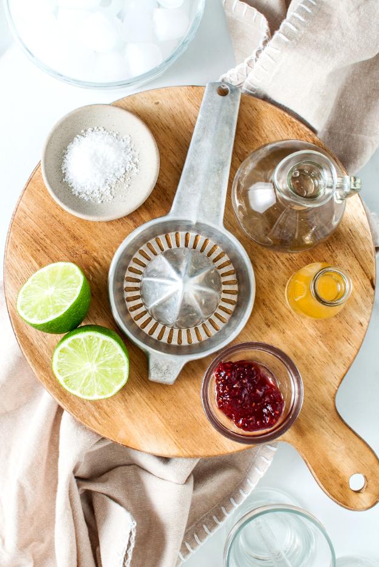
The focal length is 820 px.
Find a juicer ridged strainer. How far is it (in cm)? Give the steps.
Position in the image: (188, 257)
Endpoints: (161, 381), (225, 85)
Size in the image = sqrt((225 - 161)^2 + (381 - 85)^2) = 303 px
True size ≈ 20.5 cm
Distance = focal length * true size / size in the image = 820 * 20.5 / 303 = 55.5 cm
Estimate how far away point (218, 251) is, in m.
0.57
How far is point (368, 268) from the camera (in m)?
0.54
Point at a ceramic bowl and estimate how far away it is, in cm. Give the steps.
Position in the image: (123, 189)
Endpoints: (51, 130), (149, 193)
Size in the image = sqrt((149 - 51)^2 + (193 - 130)^2) = 117 px
True size ≈ 7.5 cm
Distance = focal length * true size / size in the image = 820 * 7.5 / 117 = 52.6 cm
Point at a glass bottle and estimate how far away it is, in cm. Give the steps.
Position in the image: (290, 195)
Endpoints: (233, 205), (359, 183)
Size in the image = sqrt((359 - 233)^2 + (205 - 183)^2) = 128 px
True size ≈ 7.8 cm
Distance = focal length * true size / size in the image = 820 * 7.8 / 128 = 50.0 cm
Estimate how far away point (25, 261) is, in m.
0.53
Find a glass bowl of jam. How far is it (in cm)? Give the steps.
Position in the image: (251, 393)
Endpoints: (234, 440), (269, 344)
Size in the image = sqrt((269 - 234)^2 + (440 - 344)^2) = 102 px
True size ≈ 6.6 cm
Distance = focal length * true size / size in the image = 820 * 6.6 / 102 = 53.1 cm
